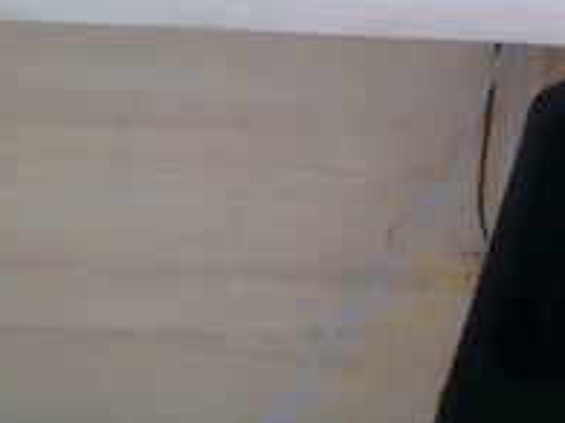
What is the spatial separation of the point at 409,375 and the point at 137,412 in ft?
1.135

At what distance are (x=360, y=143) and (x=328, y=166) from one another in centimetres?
4.5

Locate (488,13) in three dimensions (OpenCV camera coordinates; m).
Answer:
(0.062, -0.062, 0.287)

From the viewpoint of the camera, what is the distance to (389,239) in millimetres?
994

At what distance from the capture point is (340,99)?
885mm

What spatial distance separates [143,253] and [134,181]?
10.1 centimetres

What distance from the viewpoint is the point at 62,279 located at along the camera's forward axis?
1.107 m

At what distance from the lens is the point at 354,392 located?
3.855 feet

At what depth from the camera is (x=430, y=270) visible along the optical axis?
1.014 metres

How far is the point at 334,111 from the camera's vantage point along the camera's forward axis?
0.894m

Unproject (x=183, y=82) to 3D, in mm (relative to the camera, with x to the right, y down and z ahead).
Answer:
(-89, -118, 902)

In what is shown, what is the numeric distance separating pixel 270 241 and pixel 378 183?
142mm

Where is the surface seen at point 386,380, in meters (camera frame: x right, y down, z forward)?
(0.123, 0.206, 1.150)

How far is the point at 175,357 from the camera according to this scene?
1173 millimetres

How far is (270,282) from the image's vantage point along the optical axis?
3.496 ft

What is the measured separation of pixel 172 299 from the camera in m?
1.107
